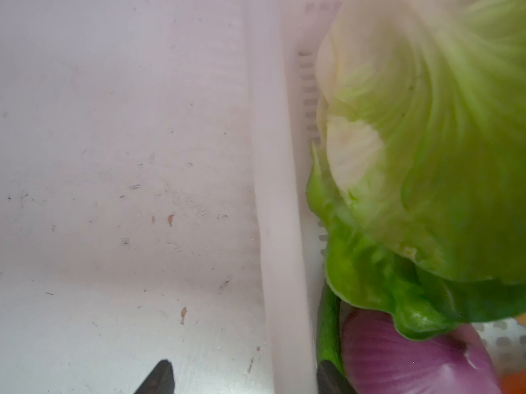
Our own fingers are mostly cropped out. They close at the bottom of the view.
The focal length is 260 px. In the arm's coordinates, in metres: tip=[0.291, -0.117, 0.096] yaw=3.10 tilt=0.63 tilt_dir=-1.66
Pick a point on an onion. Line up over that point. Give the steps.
Onion: at (416, 388)
Where the gripper would land: (236, 332)
Gap right in the picture ≈ 0.085 m
Gap up in the picture ≈ -0.014 m
Picture right, in the arm's axes = (cos(yaw), sin(yaw)) = (cos(3.10), sin(3.10)) = (-0.999, 0.042)
Picture up, in the arm's axes = (-sin(yaw), cos(yaw)) = (-0.042, -0.999)
Move = gap right · picture right + gap up · picture up = 0.085 · (-0.999, 0.042) + (-0.014) · (-0.042, -0.999) = (-0.084, 0.018) m
Target = tip + move = (0.291, -0.117) + (-0.084, 0.018) = (0.207, -0.099) m
Distance to move = √((-0.084)² + 0.018²) = 0.086 m
Lined up before moving (within 0.02 m)? 0.086 ≥ 0.02, so no
